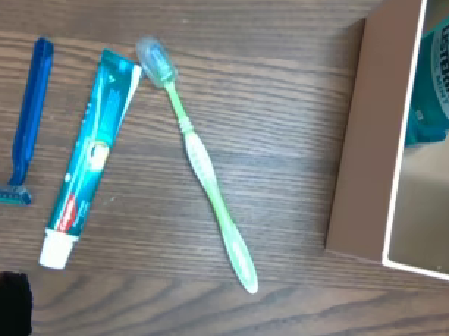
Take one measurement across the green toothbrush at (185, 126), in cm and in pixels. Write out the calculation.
True size ≈ 18.6 cm
Endpoints: (145, 37), (258, 287)
Size in the image = √((258 - 145)² + (287 - 37)²) = 274 px
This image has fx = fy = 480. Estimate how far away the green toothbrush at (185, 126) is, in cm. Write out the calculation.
Depth = focal length × true size / size in the image = 480 × 18.6 / 274 = 32.6 cm
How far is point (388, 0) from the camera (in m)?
0.33
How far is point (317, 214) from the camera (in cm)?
34.4
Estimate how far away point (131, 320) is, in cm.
31.2
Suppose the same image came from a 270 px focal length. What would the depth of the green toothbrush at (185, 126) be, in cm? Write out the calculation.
Depth = focal length × true size / size in the image = 270 × 18.6 / 274 = 18.3 cm
